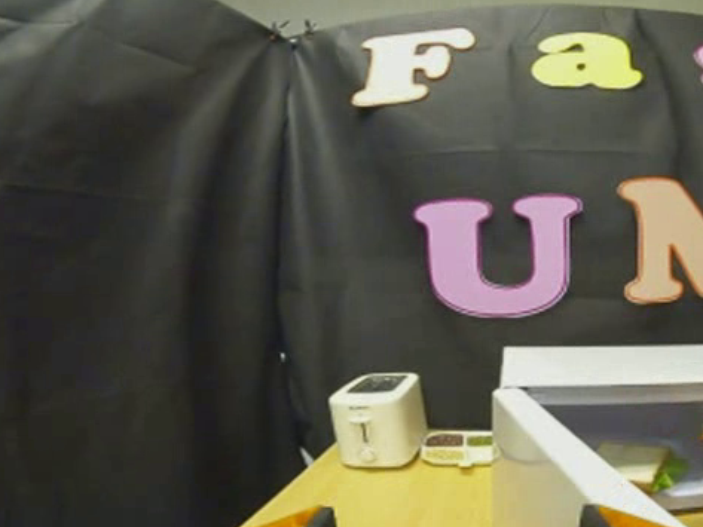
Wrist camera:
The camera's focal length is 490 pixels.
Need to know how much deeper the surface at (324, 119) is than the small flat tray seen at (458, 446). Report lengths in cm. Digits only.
25

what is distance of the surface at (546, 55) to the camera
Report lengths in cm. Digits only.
83

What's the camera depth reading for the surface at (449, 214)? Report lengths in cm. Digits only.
89

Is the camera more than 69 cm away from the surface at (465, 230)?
Yes.

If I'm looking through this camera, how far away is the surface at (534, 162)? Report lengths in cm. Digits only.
85

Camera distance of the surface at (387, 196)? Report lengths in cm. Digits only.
94

